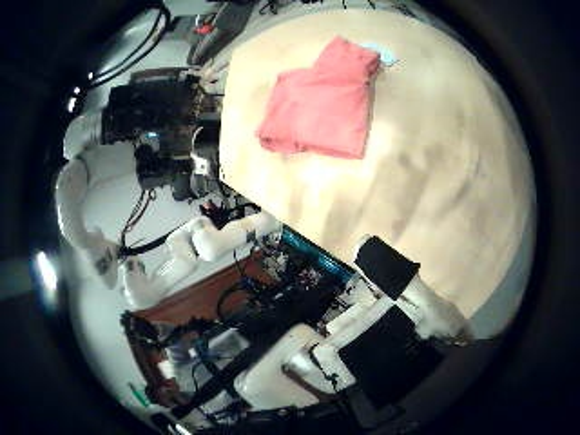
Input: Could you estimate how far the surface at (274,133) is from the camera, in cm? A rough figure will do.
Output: Looks like 33 centimetres.
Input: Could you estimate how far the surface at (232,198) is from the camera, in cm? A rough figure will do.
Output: Looks like 225 centimetres.
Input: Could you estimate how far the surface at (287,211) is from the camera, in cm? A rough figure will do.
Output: Looks like 45 centimetres.
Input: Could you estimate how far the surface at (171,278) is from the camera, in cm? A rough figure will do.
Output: Looks like 27 centimetres.
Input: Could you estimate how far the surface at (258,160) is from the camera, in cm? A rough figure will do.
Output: Looks like 48 centimetres.
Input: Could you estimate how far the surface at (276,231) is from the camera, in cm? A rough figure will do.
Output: Looks like 58 centimetres.
